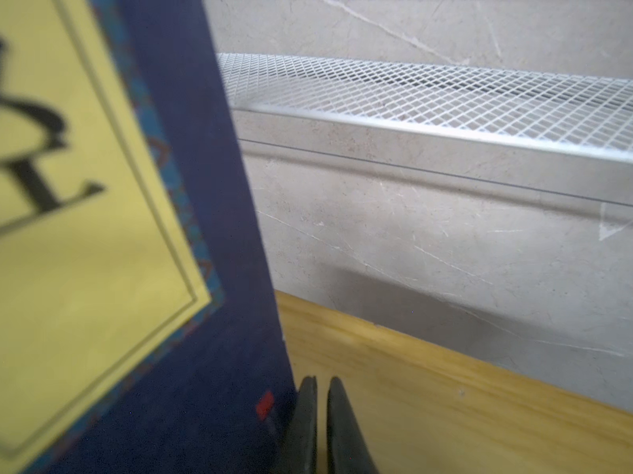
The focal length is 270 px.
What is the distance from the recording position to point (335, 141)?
25.8 cm

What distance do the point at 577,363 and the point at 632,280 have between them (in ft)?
0.382

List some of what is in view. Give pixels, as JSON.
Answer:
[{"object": "outer navy book", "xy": [204, 328]}]

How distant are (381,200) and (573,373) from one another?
29.2 centimetres

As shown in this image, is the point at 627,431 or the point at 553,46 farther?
the point at 553,46

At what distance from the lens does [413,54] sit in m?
0.201

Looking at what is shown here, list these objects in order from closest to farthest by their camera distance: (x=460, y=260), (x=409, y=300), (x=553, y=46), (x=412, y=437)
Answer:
(x=412, y=437) < (x=553, y=46) < (x=460, y=260) < (x=409, y=300)

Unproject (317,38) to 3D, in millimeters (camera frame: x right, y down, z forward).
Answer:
(1, -152, 218)

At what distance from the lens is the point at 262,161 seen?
30.1 centimetres

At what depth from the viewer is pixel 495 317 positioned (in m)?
0.299

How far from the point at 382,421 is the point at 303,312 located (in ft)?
0.192

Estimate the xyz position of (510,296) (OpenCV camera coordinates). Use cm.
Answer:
(20.8, 5.9, 27.8)

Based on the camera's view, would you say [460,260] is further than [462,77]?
Yes

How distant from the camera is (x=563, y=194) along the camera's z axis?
21.3 cm

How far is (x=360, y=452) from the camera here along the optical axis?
0.061 m

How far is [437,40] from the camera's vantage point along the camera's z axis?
19.1 centimetres

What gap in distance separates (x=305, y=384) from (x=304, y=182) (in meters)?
0.232

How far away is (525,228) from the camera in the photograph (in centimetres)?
23.7
